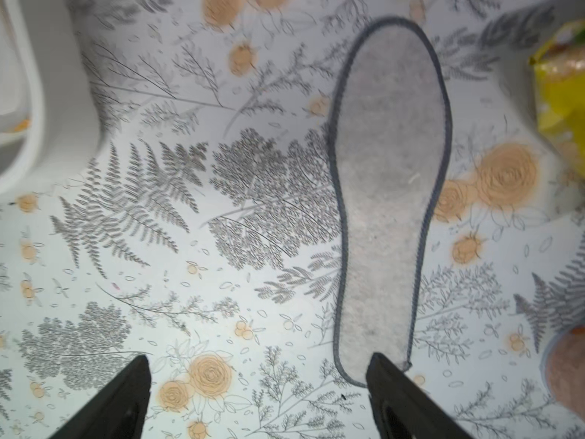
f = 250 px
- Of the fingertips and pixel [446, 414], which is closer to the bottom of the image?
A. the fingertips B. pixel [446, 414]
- B.
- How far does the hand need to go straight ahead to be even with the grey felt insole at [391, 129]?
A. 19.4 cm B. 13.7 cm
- B.
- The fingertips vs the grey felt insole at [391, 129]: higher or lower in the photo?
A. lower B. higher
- A.
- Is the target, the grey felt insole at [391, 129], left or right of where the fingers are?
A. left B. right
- B.
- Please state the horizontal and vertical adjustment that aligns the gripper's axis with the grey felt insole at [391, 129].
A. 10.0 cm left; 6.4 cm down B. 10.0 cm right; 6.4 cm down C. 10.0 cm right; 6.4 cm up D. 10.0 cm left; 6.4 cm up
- C.
